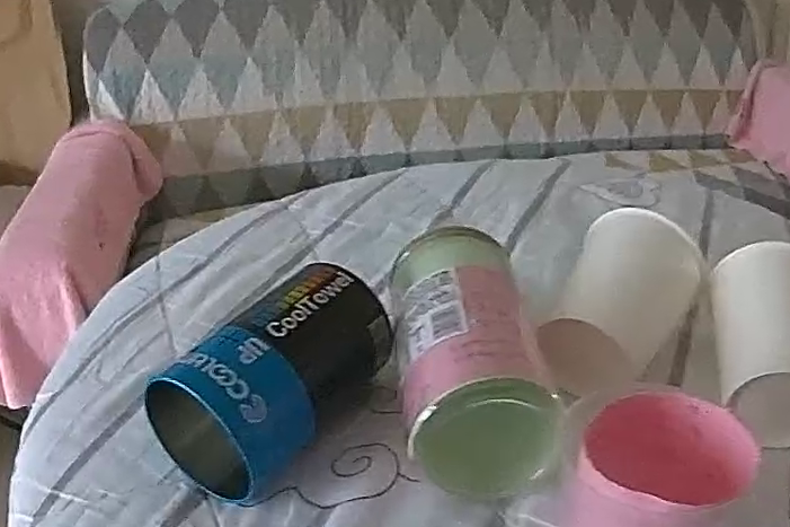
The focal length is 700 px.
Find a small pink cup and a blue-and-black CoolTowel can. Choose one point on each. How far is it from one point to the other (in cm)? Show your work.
Small pink cup: at (665, 459), depth ≈ 24.3 cm
Blue-and-black CoolTowel can: at (264, 383), depth ≈ 27.0 cm
Gap across the image ≈ 15.5 cm
Depth gap = 27.0 - 24.3 = 2.7 cm
Straight-line distance = sqrt(gap across the image^2 + depth gap^2) = sqrt(15.5^2 + 2.7^2) = 15.7 cm
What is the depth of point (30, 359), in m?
0.806
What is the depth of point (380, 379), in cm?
35.4
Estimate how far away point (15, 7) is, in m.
1.124
